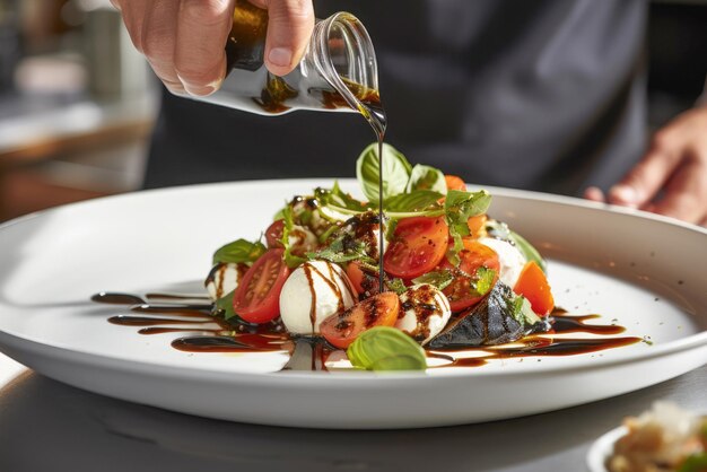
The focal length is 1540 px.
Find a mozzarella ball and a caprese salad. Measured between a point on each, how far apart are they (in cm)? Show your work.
Mozzarella ball: at (314, 296), depth ≈ 62.2 cm
Caprese salad: at (416, 279), depth ≈ 63.9 cm
Difference in the image plane ≈ 4.2 cm
Depth difference = 63.9 - 62.2 = 1.7 cm
Total distance = sqrt(difference in the image plane^2 + depth difference^2) = sqrt(4.2^2 + 1.7^2) = 4.5 cm
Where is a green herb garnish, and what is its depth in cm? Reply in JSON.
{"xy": [386, 351], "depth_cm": 53.1}
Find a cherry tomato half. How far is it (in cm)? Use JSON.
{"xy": [360, 318], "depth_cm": 59.8}
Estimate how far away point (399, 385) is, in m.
0.481
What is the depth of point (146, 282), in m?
0.694
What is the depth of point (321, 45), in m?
0.609
